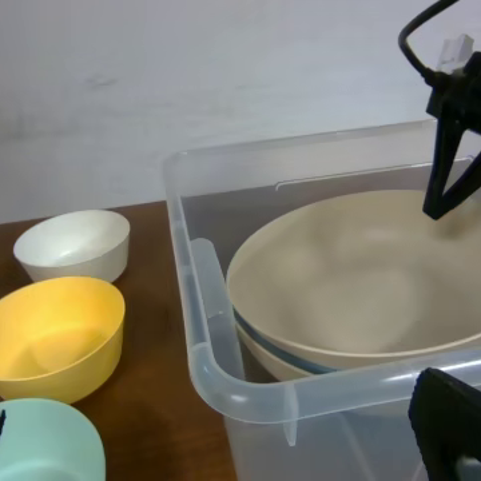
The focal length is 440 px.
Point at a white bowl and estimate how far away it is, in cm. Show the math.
Location: (72, 245)
Opposite edges: (15, 245), (127, 245)
Size in the image = 127 - 15 = 112 px
Real size ≈ 12.1 cm
Depth = focal length · real size / size in the image = 440 · 12.1 / 112 = 47.5 cm
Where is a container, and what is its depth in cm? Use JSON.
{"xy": [283, 169], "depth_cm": 38.6}
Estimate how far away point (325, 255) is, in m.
0.385
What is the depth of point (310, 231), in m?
0.388
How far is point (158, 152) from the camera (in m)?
0.608
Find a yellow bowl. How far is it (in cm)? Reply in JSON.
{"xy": [43, 340], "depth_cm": 37.4}
